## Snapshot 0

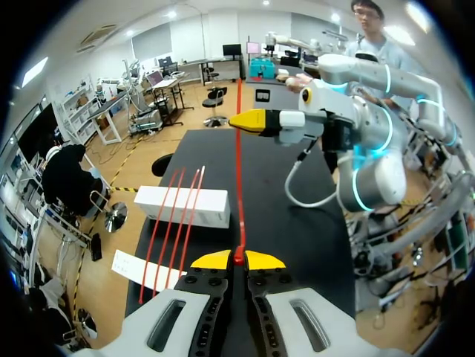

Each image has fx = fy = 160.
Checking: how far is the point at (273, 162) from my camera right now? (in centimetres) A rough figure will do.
63
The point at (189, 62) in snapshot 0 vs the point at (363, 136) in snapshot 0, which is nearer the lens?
point at (363, 136) in snapshot 0
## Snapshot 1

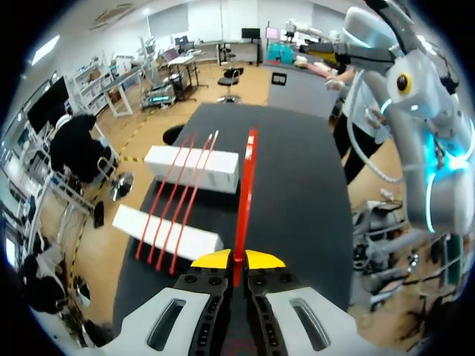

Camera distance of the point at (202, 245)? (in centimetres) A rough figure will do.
28
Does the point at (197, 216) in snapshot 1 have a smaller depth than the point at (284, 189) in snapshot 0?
Yep
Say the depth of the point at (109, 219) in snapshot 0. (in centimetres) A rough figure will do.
124
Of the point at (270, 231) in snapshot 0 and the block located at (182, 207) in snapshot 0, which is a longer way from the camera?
point at (270, 231) in snapshot 0
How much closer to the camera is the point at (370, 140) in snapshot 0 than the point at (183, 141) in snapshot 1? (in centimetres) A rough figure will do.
40
